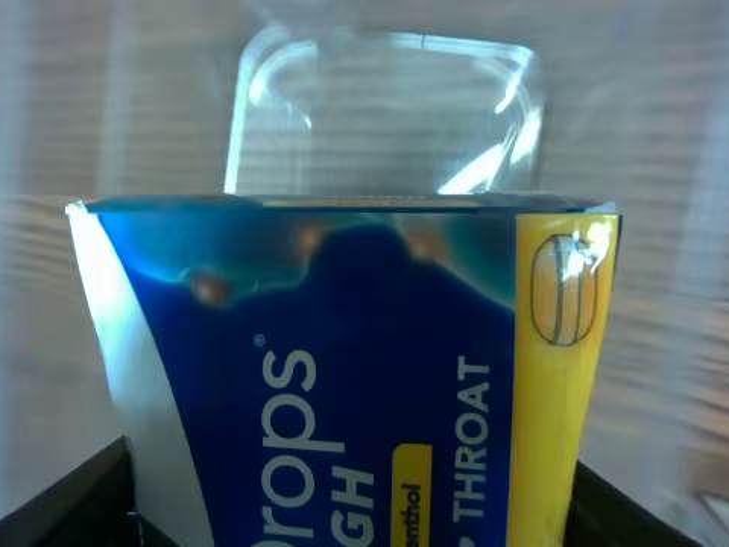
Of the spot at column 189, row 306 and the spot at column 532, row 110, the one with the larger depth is the spot at column 532, row 110.
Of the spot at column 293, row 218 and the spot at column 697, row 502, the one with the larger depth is the spot at column 697, row 502.
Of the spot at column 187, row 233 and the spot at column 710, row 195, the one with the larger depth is the spot at column 710, row 195.
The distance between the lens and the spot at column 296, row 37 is 7.2 in.
